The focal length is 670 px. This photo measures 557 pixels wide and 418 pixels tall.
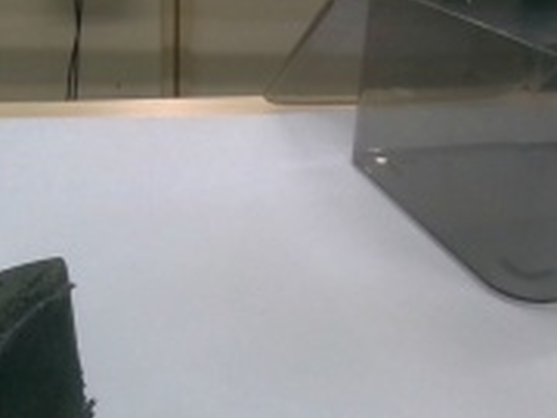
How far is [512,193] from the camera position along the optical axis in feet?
0.83

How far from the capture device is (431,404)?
0.686 ft

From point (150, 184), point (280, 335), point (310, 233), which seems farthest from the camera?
point (150, 184)

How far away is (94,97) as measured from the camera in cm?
150.4

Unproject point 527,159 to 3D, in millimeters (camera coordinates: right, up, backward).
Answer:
(93, 18, -246)

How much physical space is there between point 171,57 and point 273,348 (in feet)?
4.53

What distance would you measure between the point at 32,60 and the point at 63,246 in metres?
1.25

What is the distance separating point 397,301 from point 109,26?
1.32 m

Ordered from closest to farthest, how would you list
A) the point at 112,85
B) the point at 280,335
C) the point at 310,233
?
the point at 280,335, the point at 310,233, the point at 112,85

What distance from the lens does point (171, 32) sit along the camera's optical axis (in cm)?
150.8

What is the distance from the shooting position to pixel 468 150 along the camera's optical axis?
27.7 cm

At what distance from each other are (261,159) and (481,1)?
15.6 centimetres

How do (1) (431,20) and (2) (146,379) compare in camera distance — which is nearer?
(2) (146,379)

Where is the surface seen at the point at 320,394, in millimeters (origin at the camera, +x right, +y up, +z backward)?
(14, -59, -210)

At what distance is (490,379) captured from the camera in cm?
22.1

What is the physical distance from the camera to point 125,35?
146.9 centimetres

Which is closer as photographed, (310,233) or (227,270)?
(227,270)

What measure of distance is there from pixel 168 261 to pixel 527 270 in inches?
5.64

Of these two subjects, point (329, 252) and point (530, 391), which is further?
point (329, 252)

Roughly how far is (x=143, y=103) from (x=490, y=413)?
36.9cm

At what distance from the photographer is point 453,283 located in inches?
10.78

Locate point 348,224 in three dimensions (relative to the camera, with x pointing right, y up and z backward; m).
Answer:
(0.033, -0.008, -0.313)

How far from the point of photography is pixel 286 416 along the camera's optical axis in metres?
0.20
